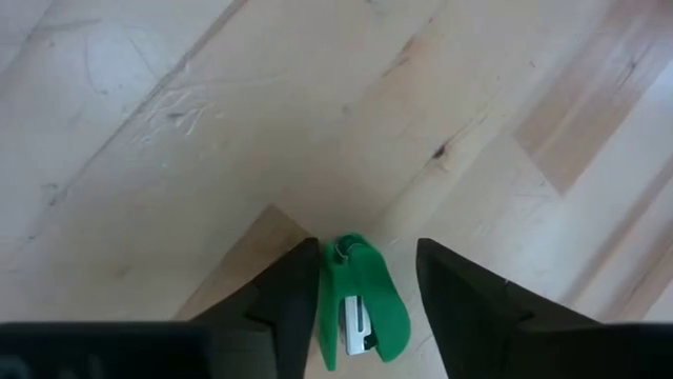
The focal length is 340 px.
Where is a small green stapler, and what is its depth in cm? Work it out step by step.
Location: (362, 310)
Edge pixels: (349, 233), (367, 350)
Size in pixels = sqrt((367 - 349)^2 + (350 - 233)^2) = 118 px
True size: about 3.5 cm
Distance = focal length * true size / size in pixels = 340 * 3.5 / 118 = 10.1 cm
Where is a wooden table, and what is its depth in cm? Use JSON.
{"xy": [158, 137], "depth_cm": 8.8}
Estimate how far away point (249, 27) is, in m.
0.090
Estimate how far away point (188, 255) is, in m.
0.096
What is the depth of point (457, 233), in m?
0.123
